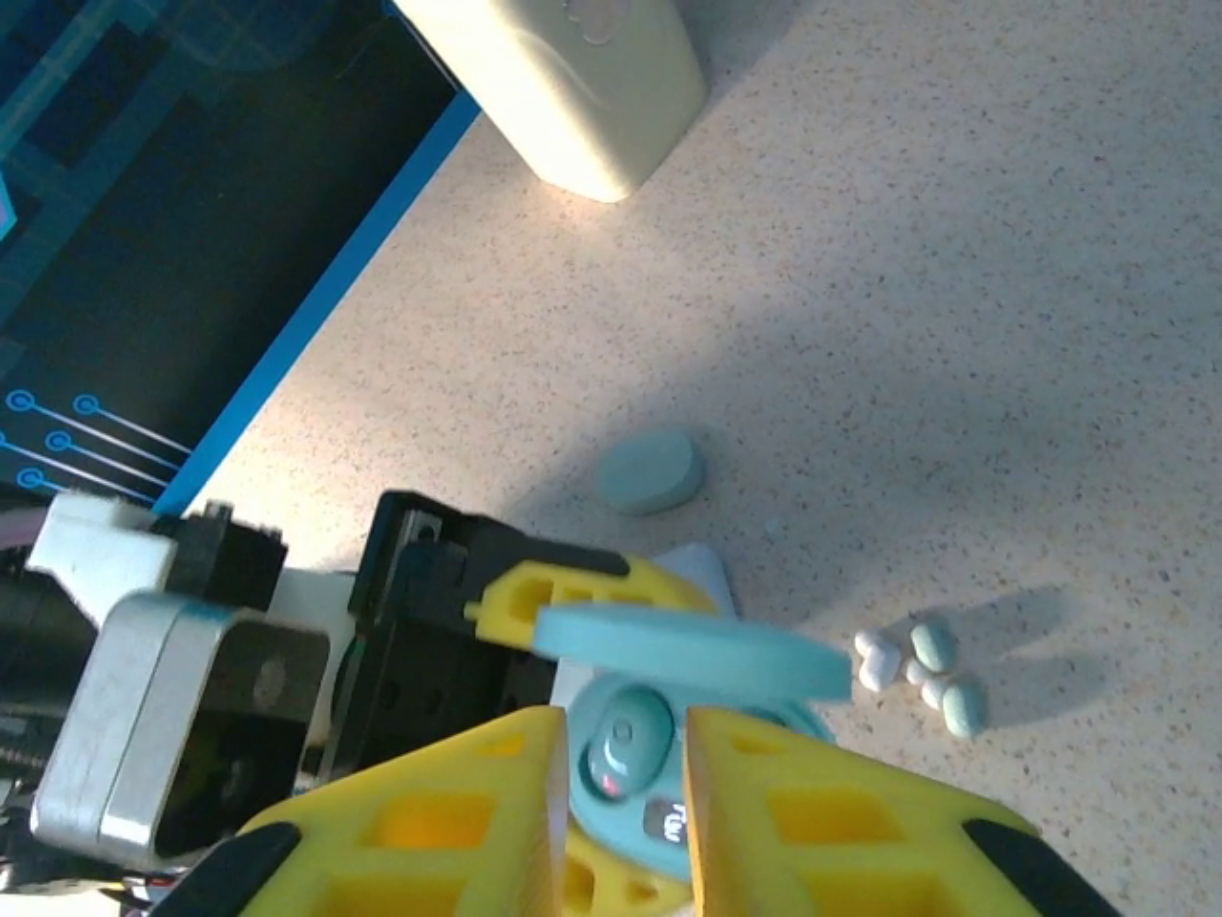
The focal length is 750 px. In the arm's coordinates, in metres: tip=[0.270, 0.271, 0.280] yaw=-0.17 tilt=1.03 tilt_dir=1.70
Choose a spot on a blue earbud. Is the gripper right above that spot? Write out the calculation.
Blue earbud: pixel (634, 734)
Going straight down, the gripper lands at: (909, 831)
Offset right in the image: about -0.024 m
Offset up in the image: about 0.010 m
Image right, in the arm's axes = (cos(yaw), sin(yaw)) = (cos(-0.17), sin(-0.17)) = (0.986, -0.169)
Image up, in the arm's axes = (-sin(yaw), cos(yaw)) = (0.169, 0.986)
Move = offset right * image right + offset up * image up = -0.024 * (0.986, -0.169) + 0.010 * (0.169, 0.986) = (-0.022, 0.014) m
Goal = tip + move = (0.270, 0.271) + (-0.022, 0.014) = (0.248, 0.285) m
Distance to move = sqrt((-0.022)^2 + 0.014^2) = 0.026 m
Lined up (within 0.02 m)? 0.026 >= 0.02, so no
